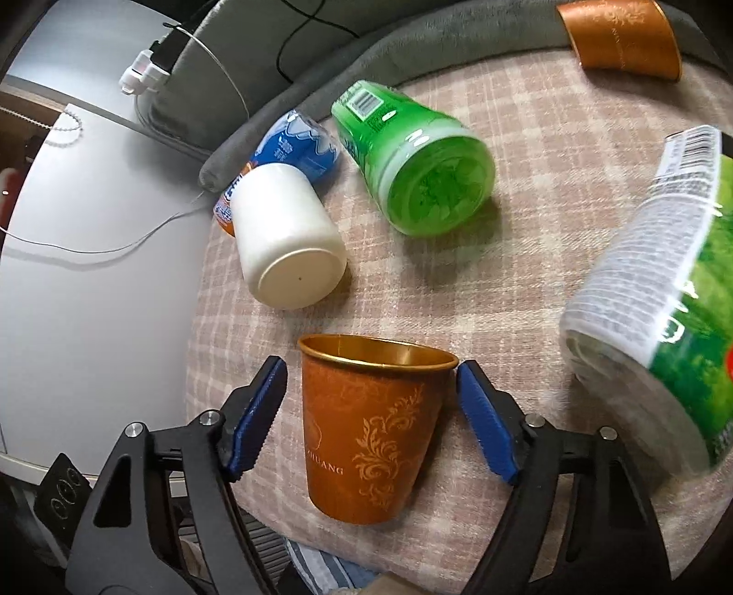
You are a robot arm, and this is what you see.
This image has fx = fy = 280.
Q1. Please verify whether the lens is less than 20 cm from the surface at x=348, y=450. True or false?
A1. True.

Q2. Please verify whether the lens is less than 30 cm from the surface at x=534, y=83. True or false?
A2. True.

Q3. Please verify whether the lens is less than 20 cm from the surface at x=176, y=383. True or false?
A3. False.

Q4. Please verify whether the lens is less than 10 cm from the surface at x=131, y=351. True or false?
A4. False.

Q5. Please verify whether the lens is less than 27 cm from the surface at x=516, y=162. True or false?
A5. True.

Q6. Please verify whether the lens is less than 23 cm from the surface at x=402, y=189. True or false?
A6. True.

